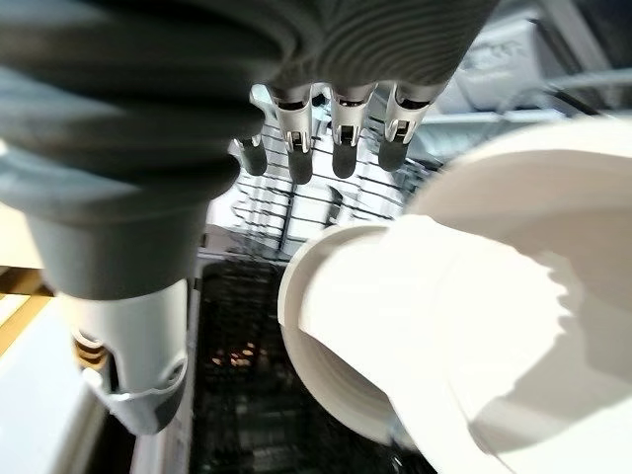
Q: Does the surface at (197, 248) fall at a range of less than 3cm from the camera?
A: No
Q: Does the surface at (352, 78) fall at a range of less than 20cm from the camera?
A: Yes
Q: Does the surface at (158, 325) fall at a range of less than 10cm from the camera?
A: Yes
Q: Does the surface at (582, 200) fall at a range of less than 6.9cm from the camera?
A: No
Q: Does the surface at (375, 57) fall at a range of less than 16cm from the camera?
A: Yes
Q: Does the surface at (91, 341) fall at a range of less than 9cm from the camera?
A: Yes
